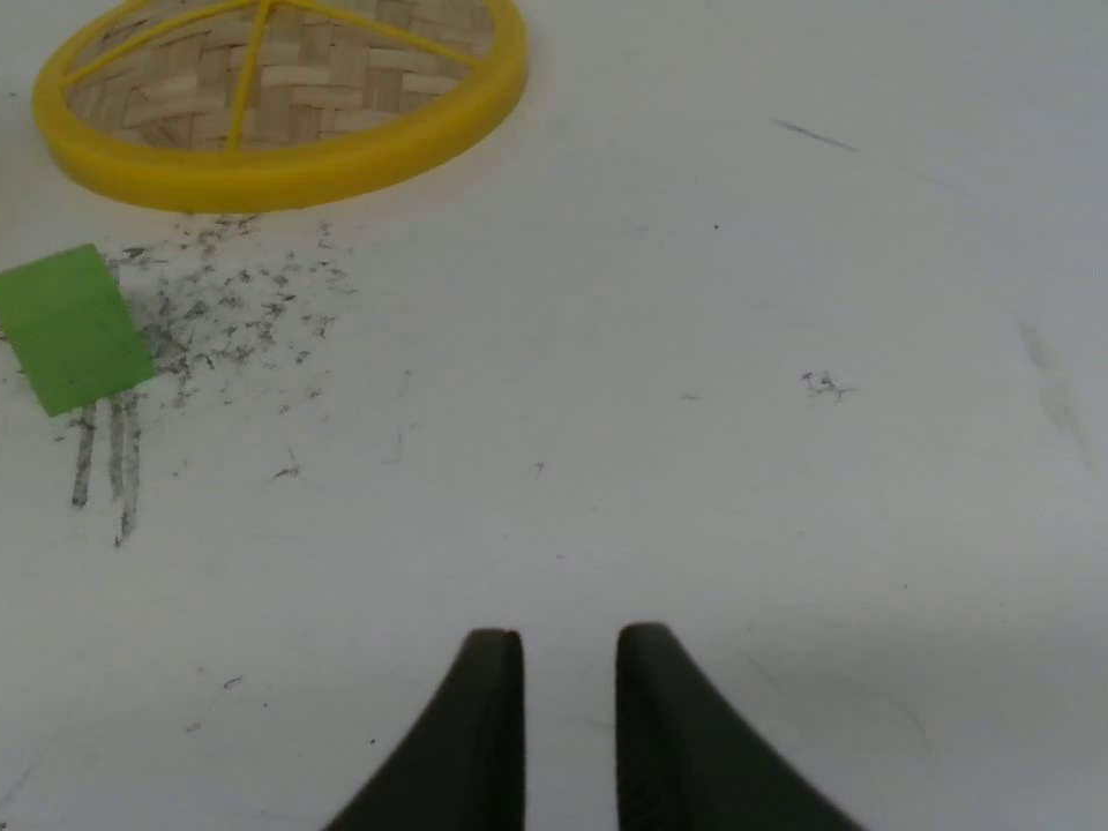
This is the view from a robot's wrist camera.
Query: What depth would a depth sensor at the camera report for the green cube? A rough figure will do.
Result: 13in
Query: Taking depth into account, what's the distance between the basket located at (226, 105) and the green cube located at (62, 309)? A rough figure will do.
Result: 6in
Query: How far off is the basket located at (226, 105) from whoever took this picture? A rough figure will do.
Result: 17in
